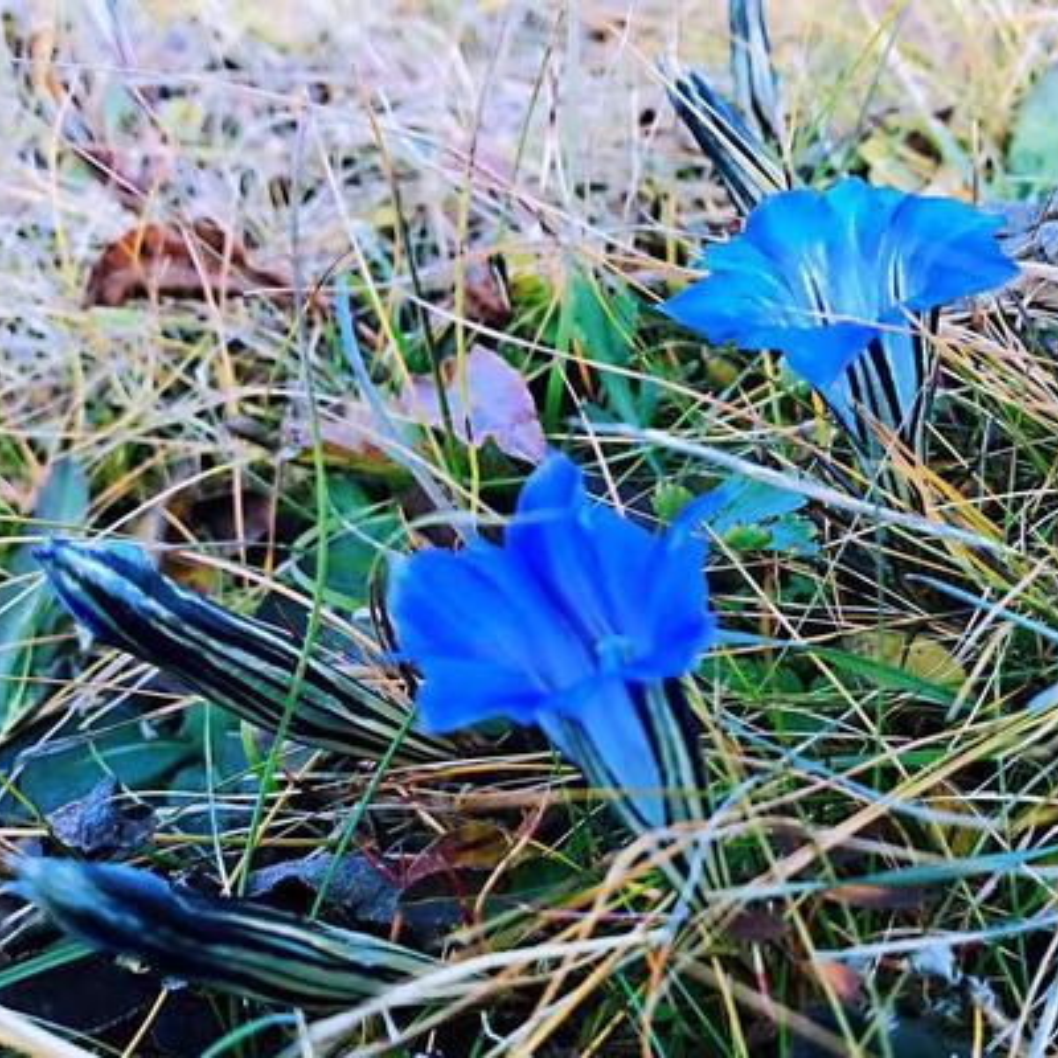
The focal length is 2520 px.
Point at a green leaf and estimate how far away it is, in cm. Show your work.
Pixel: (607, 339)
Edges: (577, 268), (638, 424)
Size in pixels = sqrt((638 - 577)^2 + (424 - 268)^2) = 168 px
Real size ≈ 2.8 cm
Distance from the camera = focal length * real size / size in pixels = 2520 * 2.8 / 168 = 42.0 cm
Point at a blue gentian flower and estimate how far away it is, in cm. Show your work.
Pixel: (567, 638)
Edges: (421, 551), (694, 741)
Size in pixels = sqrt((694 - 421)^2 + (741 - 551)^2) = 333 px
Real size ≈ 3.6 cm
Distance from the camera = focal length * real size / size in pixels = 2520 * 3.6 / 333 = 27.2 cm
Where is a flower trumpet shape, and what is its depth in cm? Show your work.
Pixel: (215, 935)
Edges: (14, 887), (432, 966)
Size in pixels = sqrt((432 - 14)^2 + (966 - 887)^2) = 425 px
Real size ≈ 4.6 cm
Distance from the camera = focal length * real size / size in pixels = 2520 * 4.6 / 425 = 27.3 cm
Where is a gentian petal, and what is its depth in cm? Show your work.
Pixel: (482, 617)
Edges: (392, 577), (591, 662)
Size in pixels = sqrt((591 - 392)^2 + (662 - 577)^2) = 216 px
Real size ≈ 2.3 cm
Distance from the camera = focal length * real size / size in pixels = 2520 * 2.3 / 216 = 26.8 cm
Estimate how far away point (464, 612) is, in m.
0.27
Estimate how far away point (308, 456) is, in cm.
42.8
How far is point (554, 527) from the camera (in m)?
0.27
